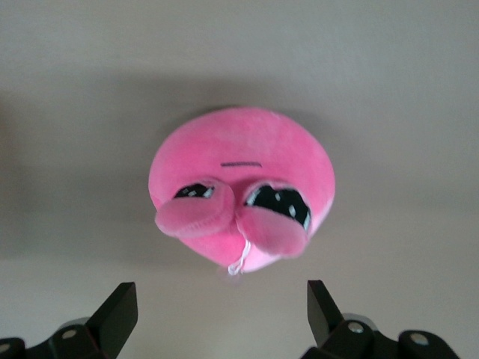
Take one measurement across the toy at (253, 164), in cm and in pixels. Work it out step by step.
Actual size: about 15.9 cm
Opposite edges: (198, 253), (284, 116)
Size in the image = sqrt((284 - 198)^2 + (253 - 116)^2) = 162 px
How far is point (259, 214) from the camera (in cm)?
20.9
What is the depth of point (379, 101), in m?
0.334
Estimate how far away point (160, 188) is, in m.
0.279
